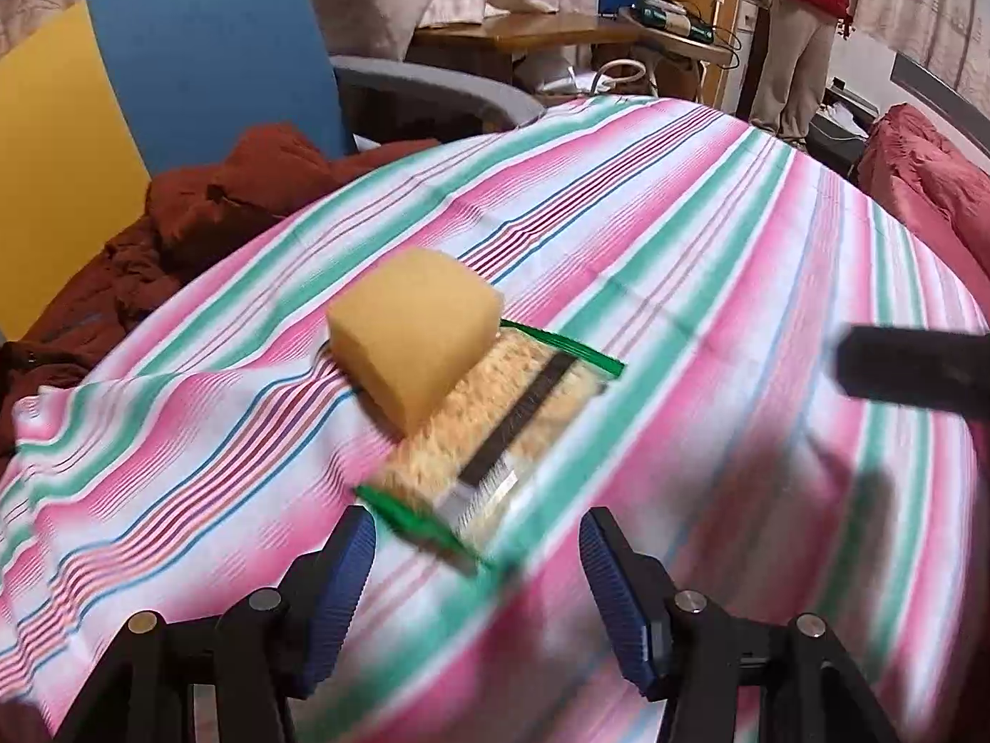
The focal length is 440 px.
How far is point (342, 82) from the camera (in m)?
0.62
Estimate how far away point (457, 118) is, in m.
0.57
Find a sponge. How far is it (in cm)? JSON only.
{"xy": [414, 337], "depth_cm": 17.1}
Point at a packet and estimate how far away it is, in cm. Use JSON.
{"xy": [493, 430], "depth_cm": 16.3}
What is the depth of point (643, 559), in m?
0.09
